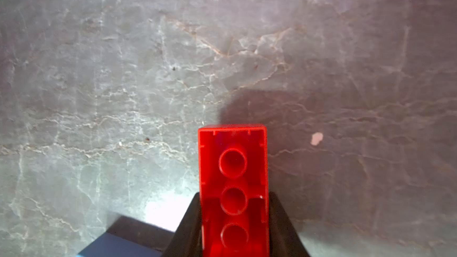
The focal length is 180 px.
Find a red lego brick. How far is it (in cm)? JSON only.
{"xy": [233, 167], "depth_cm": 8.0}
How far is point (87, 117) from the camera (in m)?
0.124
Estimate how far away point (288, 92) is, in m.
0.101
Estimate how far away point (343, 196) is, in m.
0.095
